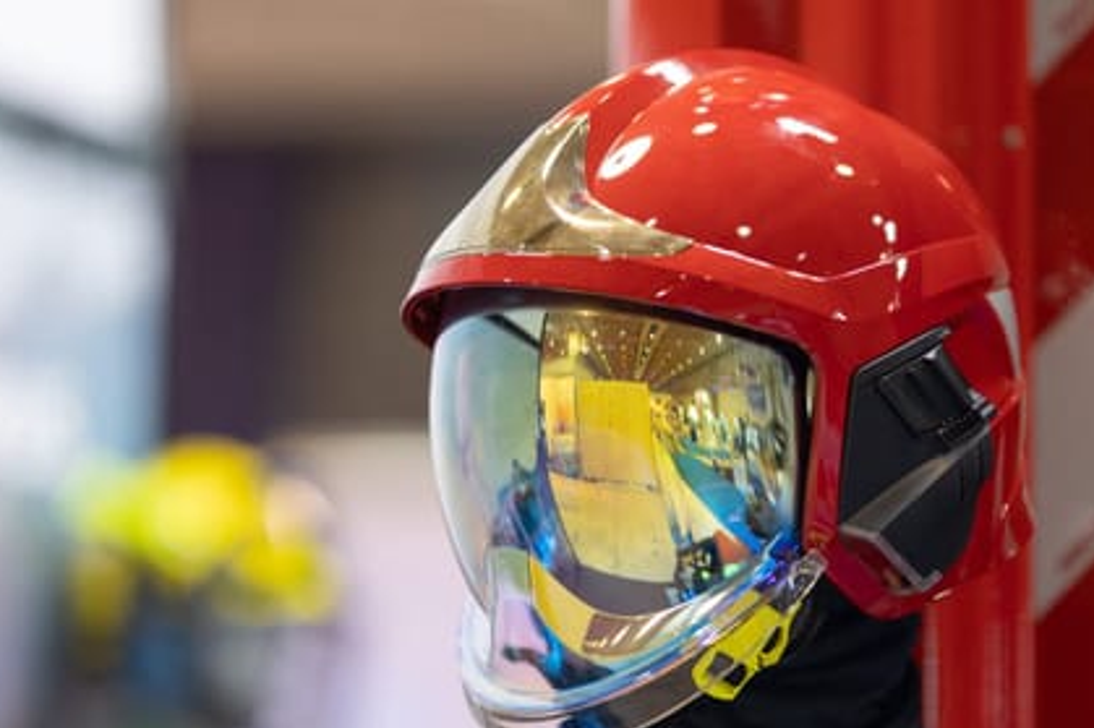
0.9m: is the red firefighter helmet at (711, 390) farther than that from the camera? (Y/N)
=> Y
